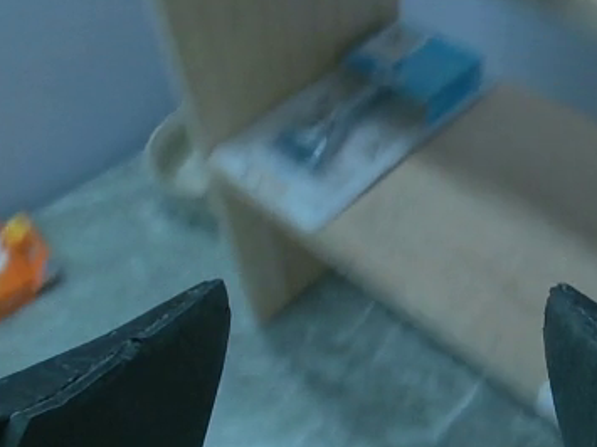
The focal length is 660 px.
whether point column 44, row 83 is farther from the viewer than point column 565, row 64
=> yes
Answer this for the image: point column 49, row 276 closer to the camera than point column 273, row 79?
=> no
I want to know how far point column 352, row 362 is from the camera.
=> roughly 585mm
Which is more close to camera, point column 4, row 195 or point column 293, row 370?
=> point column 293, row 370
